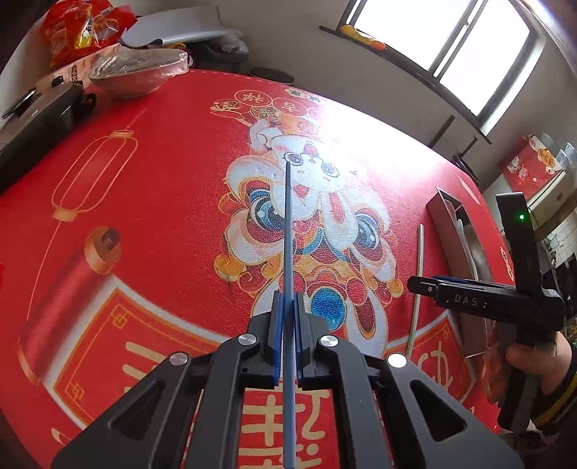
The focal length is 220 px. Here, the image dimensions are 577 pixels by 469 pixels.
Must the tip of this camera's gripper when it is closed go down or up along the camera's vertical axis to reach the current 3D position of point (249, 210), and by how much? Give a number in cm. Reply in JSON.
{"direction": "up", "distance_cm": 6.3}

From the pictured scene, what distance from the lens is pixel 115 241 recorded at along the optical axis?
0.151m

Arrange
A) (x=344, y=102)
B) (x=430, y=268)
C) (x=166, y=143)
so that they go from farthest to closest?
(x=344, y=102) → (x=430, y=268) → (x=166, y=143)

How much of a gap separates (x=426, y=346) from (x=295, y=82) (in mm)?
1267

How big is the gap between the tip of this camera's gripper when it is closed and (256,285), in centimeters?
5.1

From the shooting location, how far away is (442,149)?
1.261 meters

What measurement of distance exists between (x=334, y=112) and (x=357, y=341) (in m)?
0.457

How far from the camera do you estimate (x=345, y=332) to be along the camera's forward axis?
175mm

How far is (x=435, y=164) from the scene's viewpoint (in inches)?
19.62

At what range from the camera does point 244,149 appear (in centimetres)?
26.1

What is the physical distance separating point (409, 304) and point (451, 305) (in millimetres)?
81

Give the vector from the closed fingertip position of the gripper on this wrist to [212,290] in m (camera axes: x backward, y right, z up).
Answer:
(-0.031, -0.057, -0.004)

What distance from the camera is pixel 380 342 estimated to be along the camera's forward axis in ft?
0.587

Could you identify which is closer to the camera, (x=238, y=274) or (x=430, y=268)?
(x=238, y=274)

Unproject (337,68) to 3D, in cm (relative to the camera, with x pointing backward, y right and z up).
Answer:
(-90.8, 26.9, 91.8)

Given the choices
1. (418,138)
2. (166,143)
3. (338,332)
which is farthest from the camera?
(418,138)

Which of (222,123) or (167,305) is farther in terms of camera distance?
(222,123)

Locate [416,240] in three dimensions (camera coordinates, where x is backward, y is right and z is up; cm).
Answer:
(-27.6, 18.3, 0.0)

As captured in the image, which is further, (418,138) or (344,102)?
(418,138)

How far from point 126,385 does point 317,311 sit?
0.165m

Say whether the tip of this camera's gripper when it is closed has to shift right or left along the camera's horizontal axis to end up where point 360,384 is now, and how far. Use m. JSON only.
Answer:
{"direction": "right", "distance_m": 0.021}

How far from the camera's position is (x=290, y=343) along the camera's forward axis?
10.0 centimetres

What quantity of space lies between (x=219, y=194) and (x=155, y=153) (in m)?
0.105

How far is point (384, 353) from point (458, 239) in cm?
21.0

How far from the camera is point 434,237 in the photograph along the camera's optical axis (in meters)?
0.297

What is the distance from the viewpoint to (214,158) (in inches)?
9.34

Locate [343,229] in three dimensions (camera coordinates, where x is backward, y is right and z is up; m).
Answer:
(-0.238, 0.062, 0.012)
